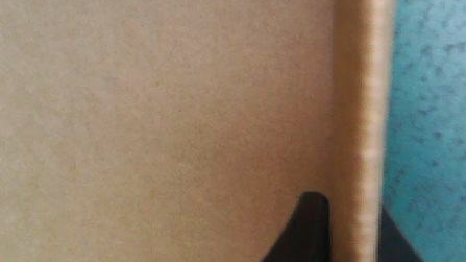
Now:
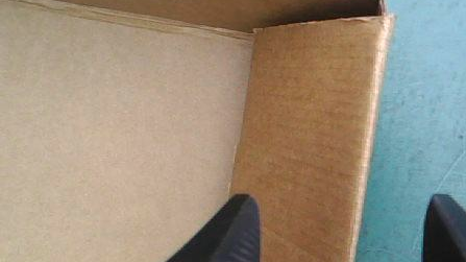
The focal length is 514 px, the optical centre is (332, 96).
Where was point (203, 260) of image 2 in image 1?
on the gripper
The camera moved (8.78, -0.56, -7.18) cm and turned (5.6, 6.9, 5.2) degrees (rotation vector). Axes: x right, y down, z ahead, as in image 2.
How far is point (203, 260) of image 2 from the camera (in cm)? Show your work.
Same point in image 1: it moves with the camera, so can't triangulate
Depth ≈ 8.8 cm
